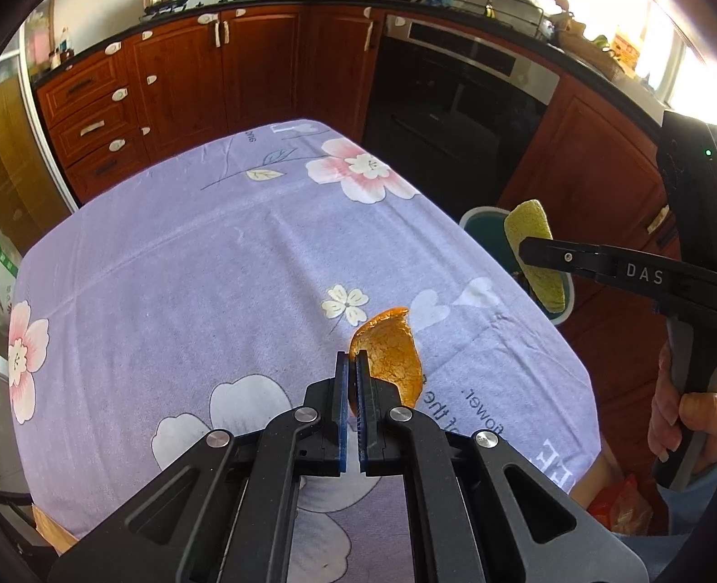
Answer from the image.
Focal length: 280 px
**Estimate the extra distance from the camera to the surface at (301, 96) compared with the surface at (219, 194). I need it in cm. Digits only.**
86.0

**Which is closest to the camera between the surface at (473, 214) and the lilac flowered tablecloth at pixel (175, 277)?**
lilac flowered tablecloth at pixel (175, 277)

**Depth of the surface at (339, 261) minus depth of the surface at (434, 414) (cm)? Digits only.**
6.6

